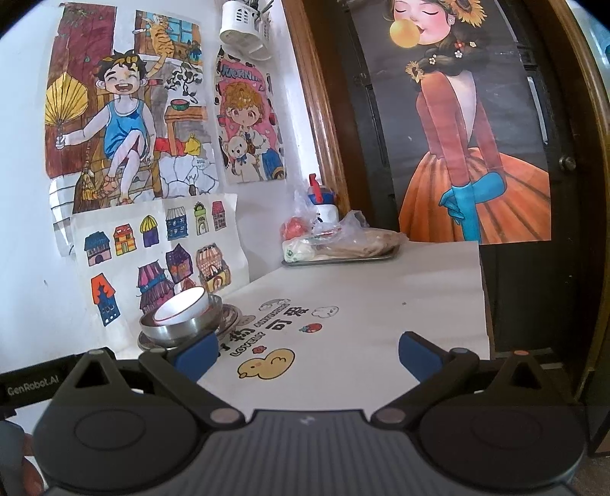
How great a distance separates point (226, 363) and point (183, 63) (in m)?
0.621

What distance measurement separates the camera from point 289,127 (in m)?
0.837

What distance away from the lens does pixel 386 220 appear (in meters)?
1.036

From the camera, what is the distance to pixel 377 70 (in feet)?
2.800

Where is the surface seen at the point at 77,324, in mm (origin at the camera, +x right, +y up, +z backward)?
(-356, -92, -324)

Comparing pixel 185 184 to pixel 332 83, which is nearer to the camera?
pixel 185 184

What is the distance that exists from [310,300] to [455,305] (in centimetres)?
24.8

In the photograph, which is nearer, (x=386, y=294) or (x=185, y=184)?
(x=386, y=294)

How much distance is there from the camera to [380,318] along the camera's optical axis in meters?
0.376

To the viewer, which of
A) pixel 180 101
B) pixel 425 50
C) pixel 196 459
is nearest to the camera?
pixel 196 459

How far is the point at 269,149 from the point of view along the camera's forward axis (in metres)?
0.749

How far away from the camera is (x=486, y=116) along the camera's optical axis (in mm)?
732

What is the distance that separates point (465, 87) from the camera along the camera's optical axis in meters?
0.729

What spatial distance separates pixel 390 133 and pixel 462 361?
101.8cm

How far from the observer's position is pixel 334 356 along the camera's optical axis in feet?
1.020

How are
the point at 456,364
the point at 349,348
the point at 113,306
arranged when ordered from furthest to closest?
the point at 113,306 > the point at 349,348 > the point at 456,364

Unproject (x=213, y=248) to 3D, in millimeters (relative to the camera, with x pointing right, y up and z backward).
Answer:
(-201, 37, -580)

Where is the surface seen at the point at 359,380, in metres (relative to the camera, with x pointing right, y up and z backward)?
(0.051, -0.112, -0.259)

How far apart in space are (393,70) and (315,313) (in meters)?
0.933

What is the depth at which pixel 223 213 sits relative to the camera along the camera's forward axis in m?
0.607

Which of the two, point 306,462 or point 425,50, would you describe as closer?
point 306,462

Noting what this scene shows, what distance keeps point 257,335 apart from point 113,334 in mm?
251

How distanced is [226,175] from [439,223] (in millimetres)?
741
